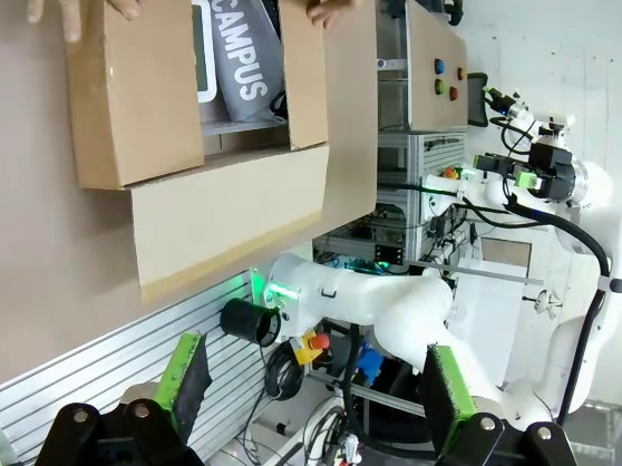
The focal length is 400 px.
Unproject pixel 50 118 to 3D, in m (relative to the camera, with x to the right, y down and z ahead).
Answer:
(-0.270, -0.122, 0.350)

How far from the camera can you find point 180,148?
38.2cm

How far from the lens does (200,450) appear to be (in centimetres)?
78.5

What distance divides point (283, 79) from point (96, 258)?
322mm

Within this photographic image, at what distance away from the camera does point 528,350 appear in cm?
294.8

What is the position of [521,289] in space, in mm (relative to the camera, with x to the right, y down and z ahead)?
(994, 256, 1723)

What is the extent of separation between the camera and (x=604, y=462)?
8.218ft

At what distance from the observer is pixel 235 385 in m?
0.873

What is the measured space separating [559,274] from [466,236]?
1.113 meters

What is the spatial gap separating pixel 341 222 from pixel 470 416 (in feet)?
2.602

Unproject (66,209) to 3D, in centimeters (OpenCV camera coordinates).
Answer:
(-26.3, -2.8, 38.1)

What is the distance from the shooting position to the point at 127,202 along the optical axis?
0.448 m

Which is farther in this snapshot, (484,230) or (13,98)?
(484,230)

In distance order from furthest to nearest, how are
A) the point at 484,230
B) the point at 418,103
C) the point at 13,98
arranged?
1. the point at 484,230
2. the point at 418,103
3. the point at 13,98

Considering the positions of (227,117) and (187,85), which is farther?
(227,117)

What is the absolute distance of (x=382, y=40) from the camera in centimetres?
269.6

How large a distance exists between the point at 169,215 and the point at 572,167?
60.4 centimetres

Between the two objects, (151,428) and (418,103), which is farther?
(418,103)

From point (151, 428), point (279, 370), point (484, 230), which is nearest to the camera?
point (151, 428)

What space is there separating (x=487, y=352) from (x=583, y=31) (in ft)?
7.528

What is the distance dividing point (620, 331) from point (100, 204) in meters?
3.561

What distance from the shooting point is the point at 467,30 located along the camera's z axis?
259.1 cm

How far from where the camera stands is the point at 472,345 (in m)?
1.793
